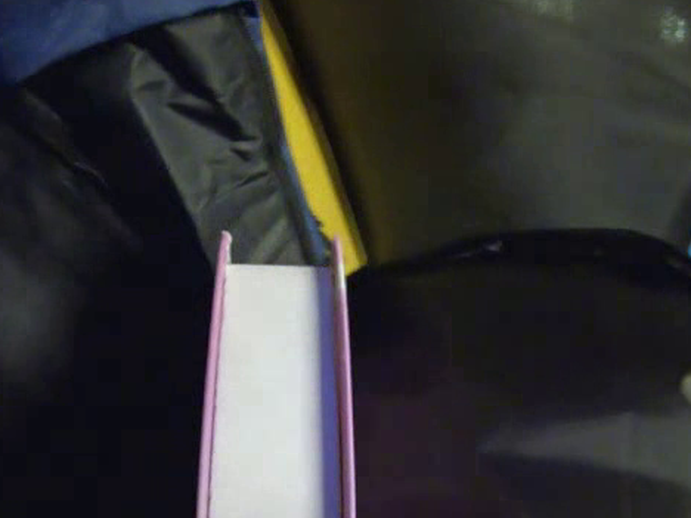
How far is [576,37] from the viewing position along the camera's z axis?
233mm

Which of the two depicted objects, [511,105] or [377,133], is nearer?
[511,105]

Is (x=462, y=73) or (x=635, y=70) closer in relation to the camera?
(x=635, y=70)

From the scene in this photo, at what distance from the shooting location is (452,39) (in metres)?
0.271

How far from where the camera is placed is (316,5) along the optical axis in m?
0.277

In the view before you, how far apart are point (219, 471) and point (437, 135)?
1.089 feet

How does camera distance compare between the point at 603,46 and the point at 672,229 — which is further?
the point at 672,229

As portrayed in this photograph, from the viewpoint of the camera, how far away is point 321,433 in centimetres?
8.8

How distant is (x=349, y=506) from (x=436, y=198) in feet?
1.228

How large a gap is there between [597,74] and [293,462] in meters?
0.301

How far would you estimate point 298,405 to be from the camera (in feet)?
0.298

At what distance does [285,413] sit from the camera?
0.089 meters

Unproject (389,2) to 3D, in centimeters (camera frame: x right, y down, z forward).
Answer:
(3.3, -18.6, 25.8)

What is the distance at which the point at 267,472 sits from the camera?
8.1 cm

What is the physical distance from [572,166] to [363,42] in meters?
0.181

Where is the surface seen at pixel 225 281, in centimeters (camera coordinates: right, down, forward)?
(-2.8, 0.5, 10.6)

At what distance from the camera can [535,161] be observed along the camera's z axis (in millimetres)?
341

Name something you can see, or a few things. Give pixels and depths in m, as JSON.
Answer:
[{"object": "pink-covered book", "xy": [275, 486], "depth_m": 0.080}]
